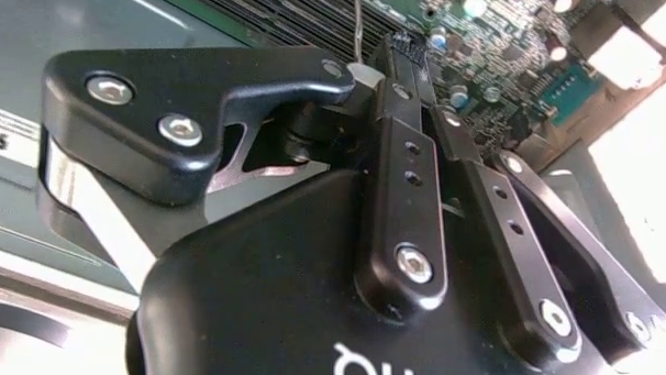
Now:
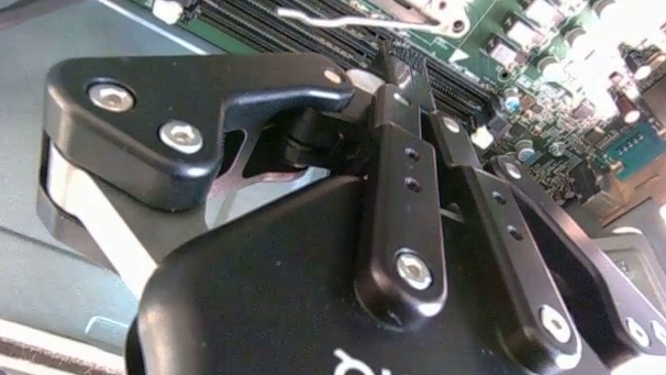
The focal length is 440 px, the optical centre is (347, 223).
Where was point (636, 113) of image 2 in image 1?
[563, 51]
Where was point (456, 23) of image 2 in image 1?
out of view
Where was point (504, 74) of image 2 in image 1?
[430, 12]
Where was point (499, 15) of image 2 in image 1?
out of view
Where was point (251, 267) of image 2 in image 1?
on the gripper
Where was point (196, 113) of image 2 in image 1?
on the gripper
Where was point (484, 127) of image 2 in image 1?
hidden
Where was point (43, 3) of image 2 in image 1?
out of view
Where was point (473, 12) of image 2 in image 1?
out of view
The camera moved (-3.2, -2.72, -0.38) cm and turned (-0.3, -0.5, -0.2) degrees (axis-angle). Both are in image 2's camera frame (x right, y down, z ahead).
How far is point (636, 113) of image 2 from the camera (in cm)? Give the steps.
Match in image 1: (563, 51)
Lens distortion: small
With the camera's turn undone = (563, 51) rotated by (0.3, 0.5, 0.2) degrees = (569, 48)
Parallax in x = 569 - 636 = -67 px
Pixels from centre = 569 - 347 = 222 px
Depth = (focal length × move right - pixels from centre × move ahead) / parallax = (440 × (-3.2) - 222 × (-0.38)) / (-67) = (-1408 - (-84.36)) / (-67) = -1323.64 / (-67) = 19.8 cm
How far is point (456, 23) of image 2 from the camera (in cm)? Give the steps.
Match in image 1: out of view, so can't triangulate
Depth ≈ 18.2 cm
